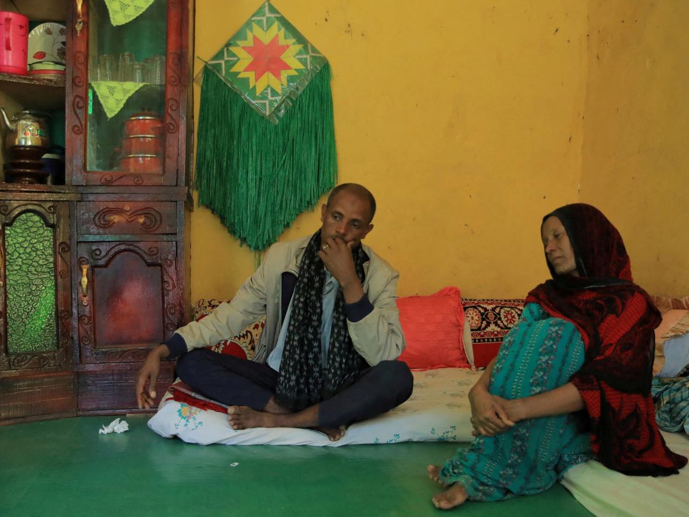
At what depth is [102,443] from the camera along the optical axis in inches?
95.6

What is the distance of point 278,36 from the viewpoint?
11.7ft

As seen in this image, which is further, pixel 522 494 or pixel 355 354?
pixel 355 354

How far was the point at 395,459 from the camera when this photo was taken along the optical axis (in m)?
2.24

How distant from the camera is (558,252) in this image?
206 centimetres

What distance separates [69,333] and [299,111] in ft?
5.37

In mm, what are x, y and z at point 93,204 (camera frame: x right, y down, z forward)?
(-1110, -237, 2908)

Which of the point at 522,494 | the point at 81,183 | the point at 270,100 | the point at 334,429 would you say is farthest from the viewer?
the point at 270,100

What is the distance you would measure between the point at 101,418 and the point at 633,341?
2178 millimetres

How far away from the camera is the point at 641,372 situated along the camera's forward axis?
187 centimetres

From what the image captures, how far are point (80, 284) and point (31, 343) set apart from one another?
32cm

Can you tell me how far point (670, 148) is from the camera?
3136 mm

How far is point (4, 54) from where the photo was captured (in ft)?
9.43

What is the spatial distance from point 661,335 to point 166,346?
2.03 meters

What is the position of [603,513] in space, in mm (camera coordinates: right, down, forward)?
(703, 691, 1772)

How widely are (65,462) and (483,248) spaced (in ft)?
8.37

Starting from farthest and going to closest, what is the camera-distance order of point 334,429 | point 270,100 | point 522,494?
1. point 270,100
2. point 334,429
3. point 522,494

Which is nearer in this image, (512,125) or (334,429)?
(334,429)

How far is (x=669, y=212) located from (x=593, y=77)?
113 cm

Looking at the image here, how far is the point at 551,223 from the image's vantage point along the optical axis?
209cm

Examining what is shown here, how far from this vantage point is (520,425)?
6.10 ft

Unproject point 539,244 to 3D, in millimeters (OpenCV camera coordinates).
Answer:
(1176, -87, 3943)

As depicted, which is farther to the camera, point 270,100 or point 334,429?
point 270,100
